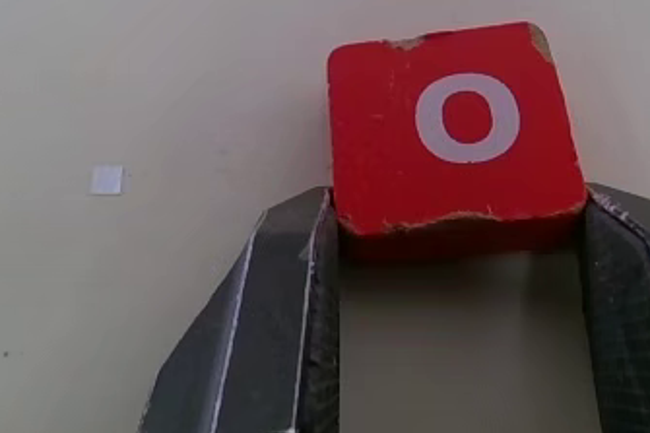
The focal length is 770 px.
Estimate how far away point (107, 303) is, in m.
0.100
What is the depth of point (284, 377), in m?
0.065
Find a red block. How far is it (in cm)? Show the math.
Pixel: (456, 162)
Endpoints: (335, 157), (568, 131)
Apparent size = sqrt((568 - 335)**2 + (157 - 131)**2) = 234 px
True size ~ 3.0 cm
Depth = focal length * true size / apparent size = 770 * 3.0 / 234 = 9.9 cm
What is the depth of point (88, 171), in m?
0.111
